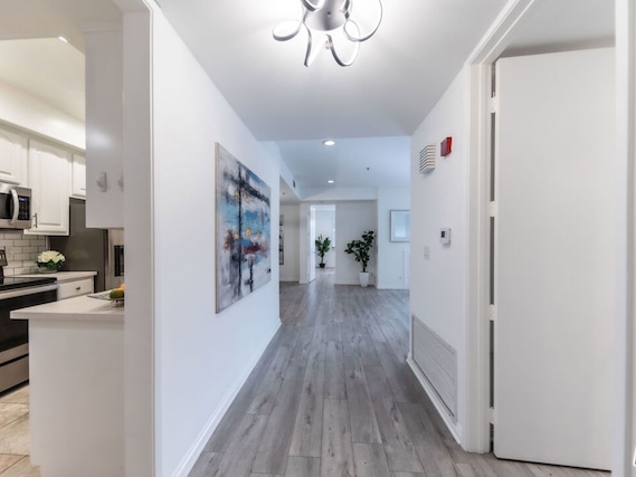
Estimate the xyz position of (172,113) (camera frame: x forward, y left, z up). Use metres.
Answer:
(1.35, 0.73, 0.64)

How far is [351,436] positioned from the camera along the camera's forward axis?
1649mm

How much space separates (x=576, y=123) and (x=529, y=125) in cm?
23

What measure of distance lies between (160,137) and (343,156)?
3.40 metres

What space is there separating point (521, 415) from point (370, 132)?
2421 millimetres

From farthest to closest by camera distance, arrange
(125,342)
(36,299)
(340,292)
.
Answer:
(340,292) > (36,299) > (125,342)

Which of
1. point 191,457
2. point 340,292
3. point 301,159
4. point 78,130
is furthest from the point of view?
point 340,292

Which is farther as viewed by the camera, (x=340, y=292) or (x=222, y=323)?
(x=340, y=292)

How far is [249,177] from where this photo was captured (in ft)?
8.15

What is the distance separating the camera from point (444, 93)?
1.83 meters

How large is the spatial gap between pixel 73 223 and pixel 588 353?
461 cm

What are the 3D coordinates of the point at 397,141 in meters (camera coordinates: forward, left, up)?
(3.62, -1.14, 1.38)

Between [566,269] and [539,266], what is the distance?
13cm

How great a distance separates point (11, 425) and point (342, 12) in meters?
3.21

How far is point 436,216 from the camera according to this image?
6.58 ft

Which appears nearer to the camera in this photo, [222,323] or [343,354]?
[222,323]

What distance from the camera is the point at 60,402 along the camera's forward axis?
135cm

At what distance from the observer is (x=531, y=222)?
1.39m

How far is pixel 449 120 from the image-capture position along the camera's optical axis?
69.5 inches

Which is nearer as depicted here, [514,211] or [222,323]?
[514,211]

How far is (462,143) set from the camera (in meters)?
1.59

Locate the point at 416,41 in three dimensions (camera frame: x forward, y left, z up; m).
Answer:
(1.37, -0.53, 1.06)

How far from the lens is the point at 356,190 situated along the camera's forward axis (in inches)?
270
